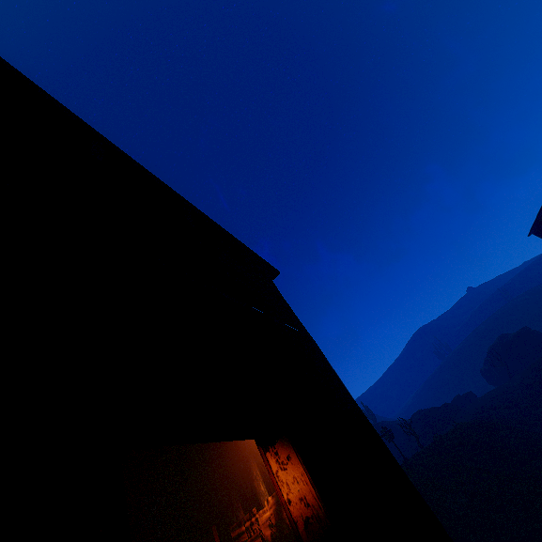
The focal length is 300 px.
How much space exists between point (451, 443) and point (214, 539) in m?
27.9

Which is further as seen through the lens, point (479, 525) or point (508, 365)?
point (508, 365)

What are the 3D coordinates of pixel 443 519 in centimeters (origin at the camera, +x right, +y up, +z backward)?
(1008, -1442, -1765)

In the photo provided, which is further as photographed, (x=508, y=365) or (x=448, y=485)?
(x=508, y=365)

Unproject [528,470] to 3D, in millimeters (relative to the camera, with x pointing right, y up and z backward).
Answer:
(17401, -13384, -20229)

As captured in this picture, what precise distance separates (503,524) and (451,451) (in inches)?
310

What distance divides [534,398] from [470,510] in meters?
22.5

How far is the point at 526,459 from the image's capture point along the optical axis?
21.4m

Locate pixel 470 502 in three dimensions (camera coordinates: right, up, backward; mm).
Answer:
(12351, -14246, -18706)

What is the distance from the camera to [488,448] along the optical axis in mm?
23535

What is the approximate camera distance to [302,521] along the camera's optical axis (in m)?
2.25

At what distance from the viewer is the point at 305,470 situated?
237 centimetres

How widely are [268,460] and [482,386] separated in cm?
7665

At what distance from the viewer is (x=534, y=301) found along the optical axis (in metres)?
61.8

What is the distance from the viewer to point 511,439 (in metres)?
24.3

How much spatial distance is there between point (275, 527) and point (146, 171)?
6202 millimetres

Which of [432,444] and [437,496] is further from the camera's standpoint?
[432,444]

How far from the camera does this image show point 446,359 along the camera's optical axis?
75.1 m

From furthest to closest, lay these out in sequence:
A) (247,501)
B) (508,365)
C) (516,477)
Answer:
(508,365)
(516,477)
(247,501)

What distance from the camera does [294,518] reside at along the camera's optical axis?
90.0 inches

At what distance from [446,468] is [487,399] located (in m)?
21.1

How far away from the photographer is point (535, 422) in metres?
30.1

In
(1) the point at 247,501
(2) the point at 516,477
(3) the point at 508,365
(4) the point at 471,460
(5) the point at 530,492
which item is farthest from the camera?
(3) the point at 508,365
